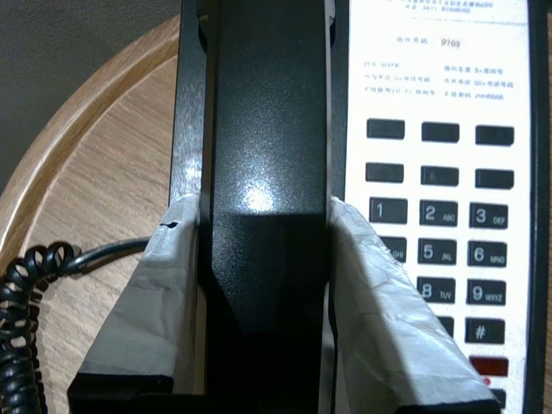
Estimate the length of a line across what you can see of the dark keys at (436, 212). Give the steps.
True size ≈ 1.5 cm
Opposite edges: (420, 212), (457, 214)
Size in the image = √((457 - 420)² + (214 - 212)²) = 37 px
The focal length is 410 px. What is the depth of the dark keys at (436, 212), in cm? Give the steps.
Depth = focal length · true size / size in the image = 410 · 1.5 / 37 = 16.6 cm
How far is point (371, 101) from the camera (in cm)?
16.5
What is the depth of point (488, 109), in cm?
16.4
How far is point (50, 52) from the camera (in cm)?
33.5
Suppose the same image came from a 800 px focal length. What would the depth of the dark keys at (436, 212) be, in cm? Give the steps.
Depth = focal length · true size / size in the image = 800 · 1.5 / 37 = 32.4 cm
